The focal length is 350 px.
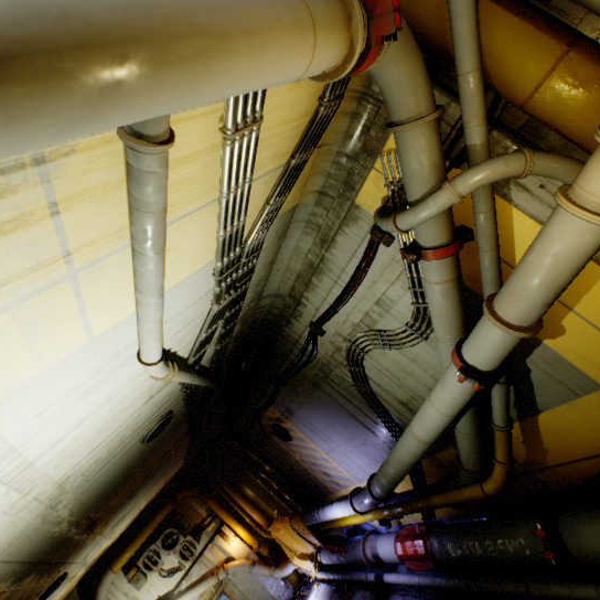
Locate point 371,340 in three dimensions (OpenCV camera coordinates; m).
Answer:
(1.44, 0.79, 7.03)

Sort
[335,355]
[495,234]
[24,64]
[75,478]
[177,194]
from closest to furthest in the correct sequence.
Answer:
1. [24,64]
2. [177,194]
3. [495,234]
4. [75,478]
5. [335,355]

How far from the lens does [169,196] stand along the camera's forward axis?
9.75ft

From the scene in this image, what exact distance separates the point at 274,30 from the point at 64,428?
4630 millimetres

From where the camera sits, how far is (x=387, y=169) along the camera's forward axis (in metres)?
4.84

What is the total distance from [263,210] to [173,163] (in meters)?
1.91

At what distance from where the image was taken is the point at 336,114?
4527 millimetres

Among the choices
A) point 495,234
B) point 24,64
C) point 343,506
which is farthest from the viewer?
point 343,506

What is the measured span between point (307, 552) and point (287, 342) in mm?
10124

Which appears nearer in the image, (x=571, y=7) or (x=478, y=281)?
(x=571, y=7)

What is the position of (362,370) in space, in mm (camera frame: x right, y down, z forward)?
(1367, 1505, 7651)

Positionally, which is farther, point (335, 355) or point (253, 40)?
point (335, 355)

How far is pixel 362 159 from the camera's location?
16.5ft

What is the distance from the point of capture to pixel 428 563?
8.29 metres

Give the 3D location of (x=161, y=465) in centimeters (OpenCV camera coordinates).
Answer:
(-450, 541, 1187)

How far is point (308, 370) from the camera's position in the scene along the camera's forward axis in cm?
909

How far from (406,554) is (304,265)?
7671mm

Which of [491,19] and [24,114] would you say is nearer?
[24,114]

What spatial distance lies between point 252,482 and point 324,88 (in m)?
18.0

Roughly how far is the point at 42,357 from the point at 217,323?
3.03 meters

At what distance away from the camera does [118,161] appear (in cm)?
232

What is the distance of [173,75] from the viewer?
1516 millimetres

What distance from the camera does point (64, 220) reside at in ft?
7.54
